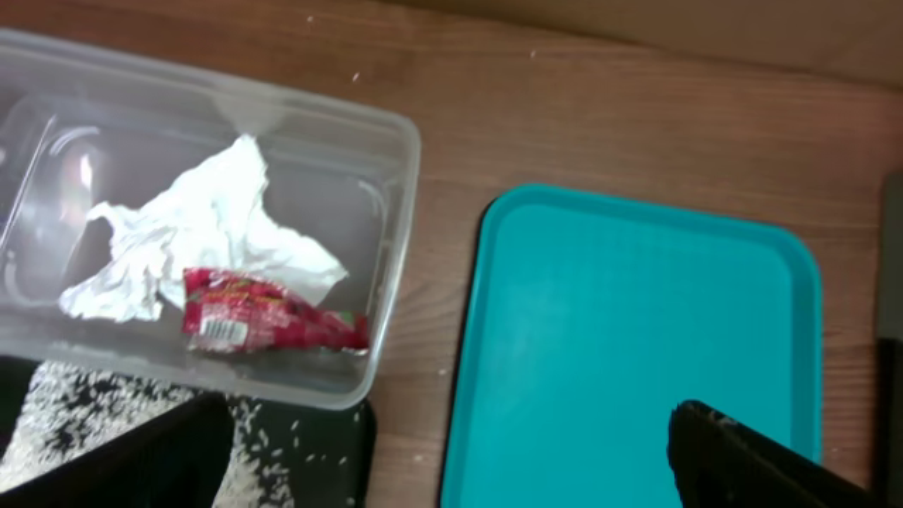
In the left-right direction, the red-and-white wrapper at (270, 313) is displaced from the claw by 13.2cm left.
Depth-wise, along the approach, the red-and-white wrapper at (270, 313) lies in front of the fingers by 20.8cm.
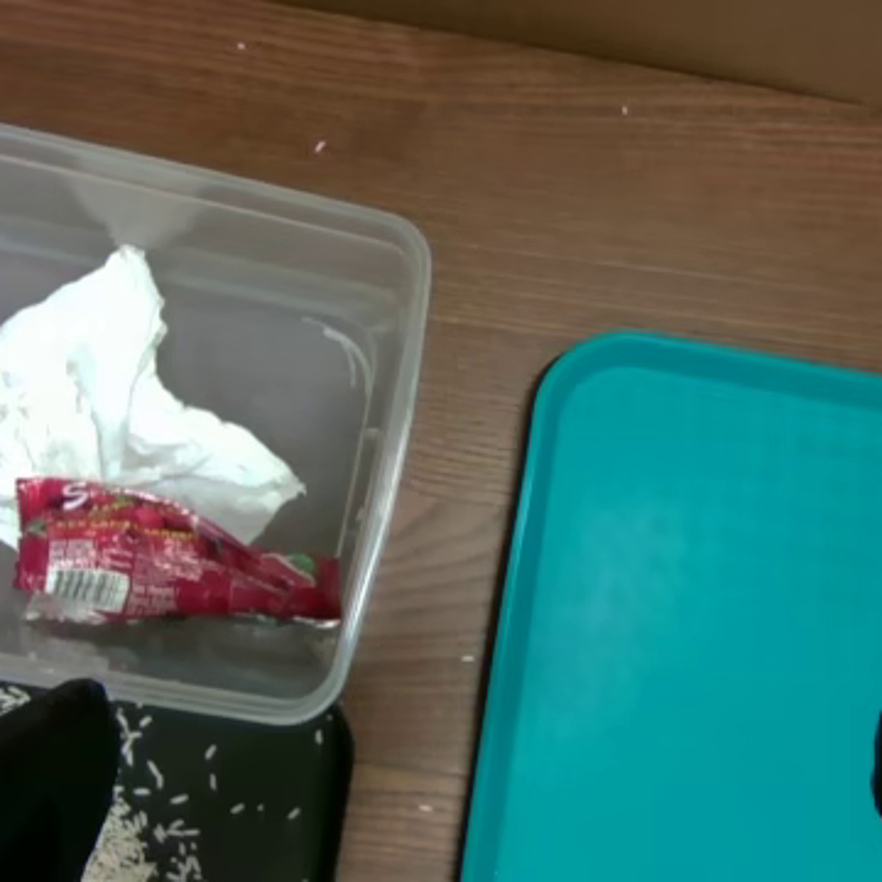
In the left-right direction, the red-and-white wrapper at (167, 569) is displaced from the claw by 13.8cm left.
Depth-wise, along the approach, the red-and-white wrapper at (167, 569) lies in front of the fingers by 20.3cm.
